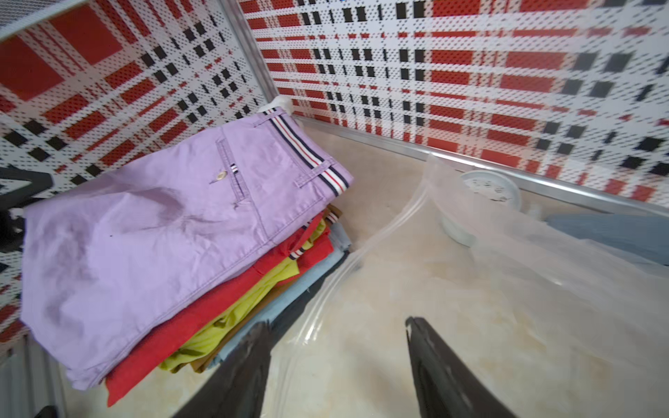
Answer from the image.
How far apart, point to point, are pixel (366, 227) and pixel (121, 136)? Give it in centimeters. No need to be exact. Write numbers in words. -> fifty-eight centimetres
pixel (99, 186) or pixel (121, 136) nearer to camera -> pixel (99, 186)
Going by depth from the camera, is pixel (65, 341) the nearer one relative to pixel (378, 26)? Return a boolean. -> true
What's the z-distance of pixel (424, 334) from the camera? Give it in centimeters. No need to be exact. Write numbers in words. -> nine centimetres
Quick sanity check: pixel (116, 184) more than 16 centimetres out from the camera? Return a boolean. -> true
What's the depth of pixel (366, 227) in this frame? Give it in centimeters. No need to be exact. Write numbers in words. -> forty-five centimetres
